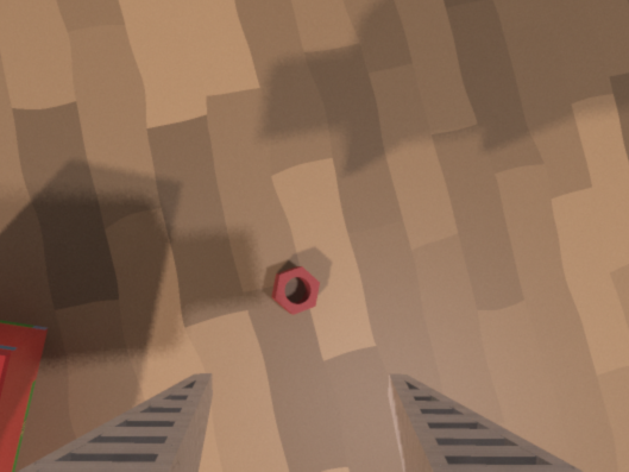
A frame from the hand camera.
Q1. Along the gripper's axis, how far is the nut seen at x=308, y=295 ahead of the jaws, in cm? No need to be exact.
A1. approx. 6 centimetres

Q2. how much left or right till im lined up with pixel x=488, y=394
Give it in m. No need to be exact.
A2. right: 0.06 metres

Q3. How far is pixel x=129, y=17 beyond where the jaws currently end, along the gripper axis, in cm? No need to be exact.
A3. approx. 8 centimetres

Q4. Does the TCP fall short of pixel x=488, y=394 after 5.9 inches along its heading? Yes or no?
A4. no

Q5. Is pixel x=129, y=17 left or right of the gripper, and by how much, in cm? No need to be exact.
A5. left: 5 centimetres

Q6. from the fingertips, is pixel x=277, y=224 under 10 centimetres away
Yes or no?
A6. yes

